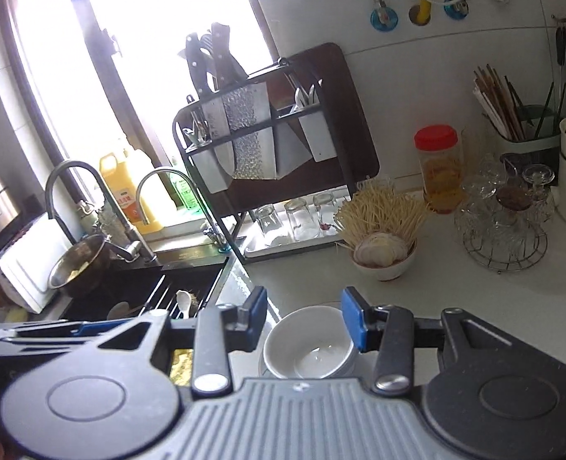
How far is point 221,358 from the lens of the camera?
0.227 ft

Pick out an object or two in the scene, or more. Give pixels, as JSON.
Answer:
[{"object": "plate", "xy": [263, 362]}]

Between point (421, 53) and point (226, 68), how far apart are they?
38.8 centimetres

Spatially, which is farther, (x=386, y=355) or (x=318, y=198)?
(x=318, y=198)

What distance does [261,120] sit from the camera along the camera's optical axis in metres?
0.519

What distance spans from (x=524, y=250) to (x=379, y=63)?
1.500ft

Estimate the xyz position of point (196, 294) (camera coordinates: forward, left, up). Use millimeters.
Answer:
(802, 234, -174)

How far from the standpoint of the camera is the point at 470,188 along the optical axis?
1.372 ft

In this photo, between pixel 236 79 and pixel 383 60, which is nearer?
pixel 236 79

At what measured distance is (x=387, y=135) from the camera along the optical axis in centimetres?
63.1

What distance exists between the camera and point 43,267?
0.915 m

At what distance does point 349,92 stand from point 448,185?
280 millimetres

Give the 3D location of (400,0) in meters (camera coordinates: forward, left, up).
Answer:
(0.446, -0.222, 0.448)

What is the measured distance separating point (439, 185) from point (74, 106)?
1.297 m

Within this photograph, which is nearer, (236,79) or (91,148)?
(236,79)

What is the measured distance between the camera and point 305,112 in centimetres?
49.2

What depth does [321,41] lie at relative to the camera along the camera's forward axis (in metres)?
0.545

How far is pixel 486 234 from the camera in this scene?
409 millimetres
